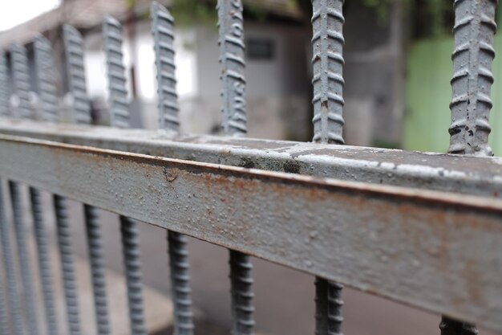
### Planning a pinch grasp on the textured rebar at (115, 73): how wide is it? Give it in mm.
about 14 mm

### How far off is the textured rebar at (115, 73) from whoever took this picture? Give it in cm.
about 49.7 cm

